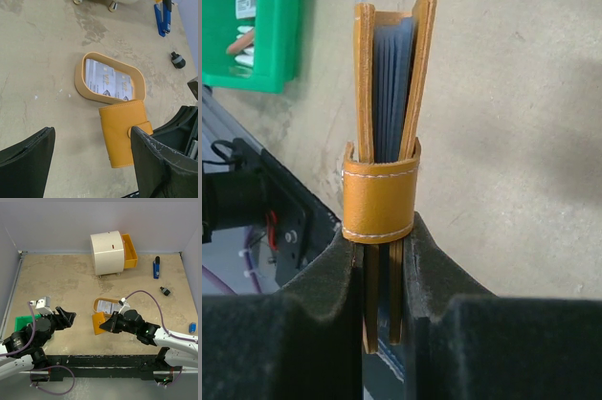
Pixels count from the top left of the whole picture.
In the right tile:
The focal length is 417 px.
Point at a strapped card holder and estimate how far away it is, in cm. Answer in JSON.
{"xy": [388, 94], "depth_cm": 10.3}
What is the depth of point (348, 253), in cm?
10.2
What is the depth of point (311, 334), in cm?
3.5
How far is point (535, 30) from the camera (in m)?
0.215
